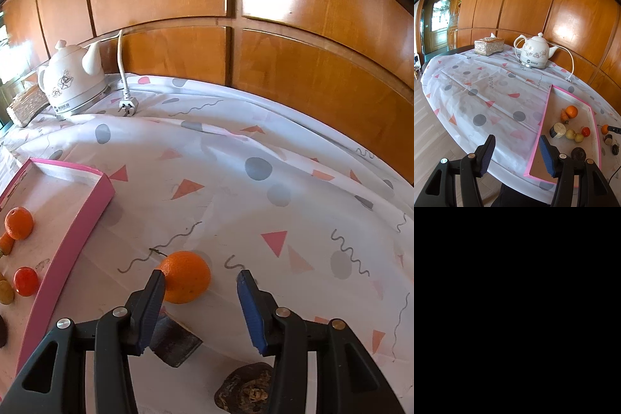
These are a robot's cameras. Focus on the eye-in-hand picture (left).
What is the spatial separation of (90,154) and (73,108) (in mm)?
220

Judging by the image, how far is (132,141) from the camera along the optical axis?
0.242 meters

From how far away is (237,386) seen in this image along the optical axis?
88 millimetres

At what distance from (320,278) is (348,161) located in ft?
0.605

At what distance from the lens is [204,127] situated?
0.223 meters

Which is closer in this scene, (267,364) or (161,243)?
(267,364)

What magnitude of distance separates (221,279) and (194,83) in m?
0.325

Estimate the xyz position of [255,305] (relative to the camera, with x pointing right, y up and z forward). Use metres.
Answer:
(0.023, -0.044, 0.079)

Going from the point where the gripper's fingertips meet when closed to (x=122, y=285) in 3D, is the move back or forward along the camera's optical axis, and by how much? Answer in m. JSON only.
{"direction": "forward", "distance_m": 0.020}

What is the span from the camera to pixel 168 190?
0.205m

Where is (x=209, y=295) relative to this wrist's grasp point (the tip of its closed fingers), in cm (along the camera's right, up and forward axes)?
(0.5, -2.5, 2.1)

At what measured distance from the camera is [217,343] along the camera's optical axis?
0.407 feet

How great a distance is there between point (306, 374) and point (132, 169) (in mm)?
241

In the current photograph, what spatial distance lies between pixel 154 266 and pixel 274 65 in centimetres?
32.1

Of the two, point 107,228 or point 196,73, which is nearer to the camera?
point 107,228

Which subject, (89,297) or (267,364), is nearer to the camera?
(267,364)

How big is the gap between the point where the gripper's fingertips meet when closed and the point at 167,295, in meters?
0.030

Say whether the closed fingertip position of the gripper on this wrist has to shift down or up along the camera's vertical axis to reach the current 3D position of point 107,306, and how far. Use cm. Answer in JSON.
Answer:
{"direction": "down", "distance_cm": 3.6}

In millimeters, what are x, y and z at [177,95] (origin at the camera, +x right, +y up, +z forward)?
(-53, 210, 320)

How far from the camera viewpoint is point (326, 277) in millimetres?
153

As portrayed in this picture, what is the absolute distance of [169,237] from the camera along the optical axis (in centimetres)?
17.5

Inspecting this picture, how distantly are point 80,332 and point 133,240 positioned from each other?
11.7 centimetres

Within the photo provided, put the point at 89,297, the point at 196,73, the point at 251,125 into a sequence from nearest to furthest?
the point at 89,297
the point at 251,125
the point at 196,73

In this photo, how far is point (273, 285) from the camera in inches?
5.96

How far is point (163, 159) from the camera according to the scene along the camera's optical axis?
0.756ft

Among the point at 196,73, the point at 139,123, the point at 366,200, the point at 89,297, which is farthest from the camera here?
the point at 196,73

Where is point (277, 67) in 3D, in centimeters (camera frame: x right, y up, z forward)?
(11.0, 21.9, 23.3)
